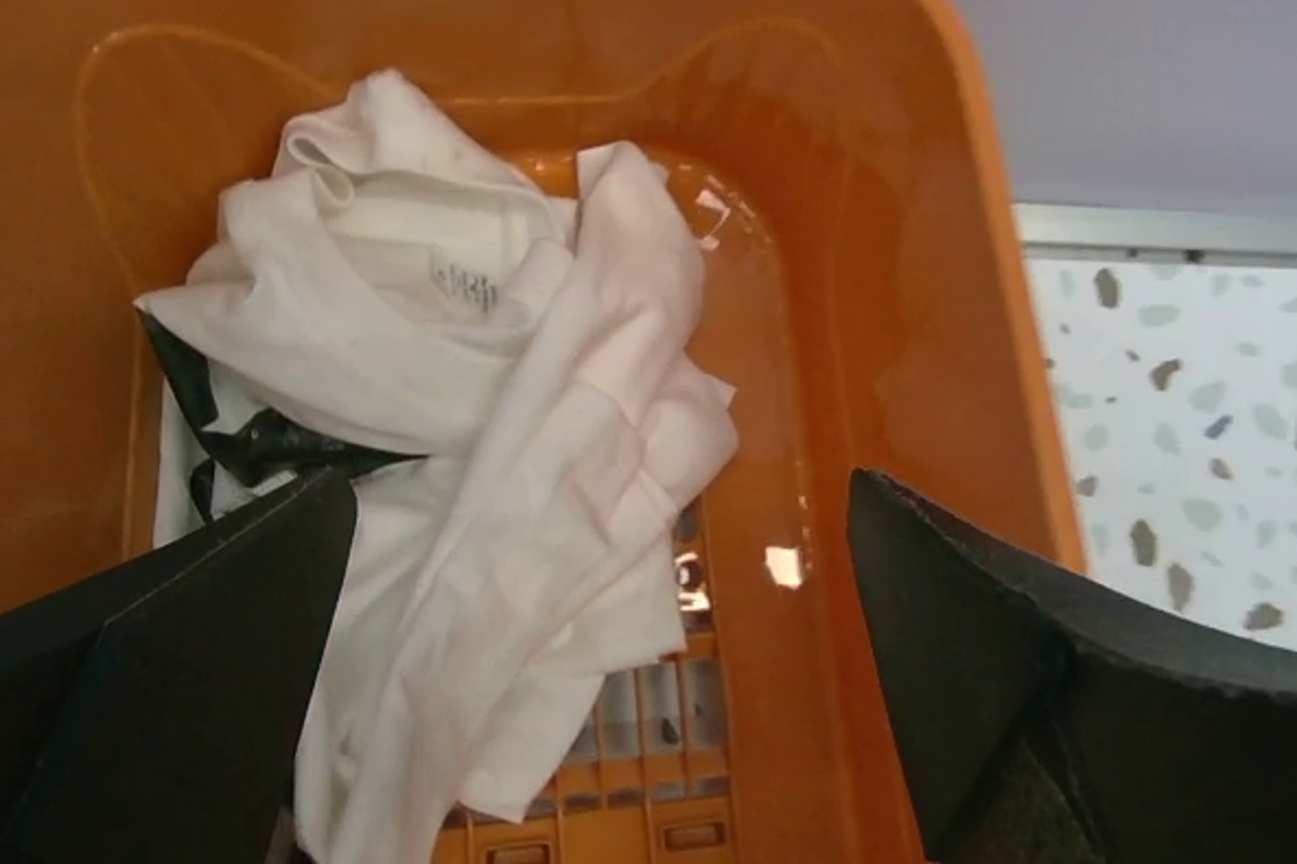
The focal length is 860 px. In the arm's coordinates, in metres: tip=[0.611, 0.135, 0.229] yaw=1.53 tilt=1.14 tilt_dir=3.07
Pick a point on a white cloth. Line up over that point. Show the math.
White cloth: pixel (394, 294)
Spot straight below the gripper: (586, 542)
Offset right in the image ≈ -0.063 m
Offset up in the image ≈ 0.077 m
Image right, in the arm's axes = (cos(yaw), sin(yaw)) = (cos(1.53), sin(1.53)) = (0.041, 0.999)
Image up, in the arm's axes = (-sin(yaw), cos(yaw)) = (-0.999, 0.041)
Move = offset right * image right + offset up * image up = -0.063 * (0.041, 0.999) + 0.077 * (-0.999, 0.041) = (-0.080, -0.060) m
Goal = tip + move = (0.611, 0.135) + (-0.080, -0.060) = (0.531, 0.075) m
Distance to move = sqrt((-0.080)^2 + (-0.060)^2) = 0.100 m
Lined up before moving (within 0.02 m)? 0.100 >= 0.02, so no
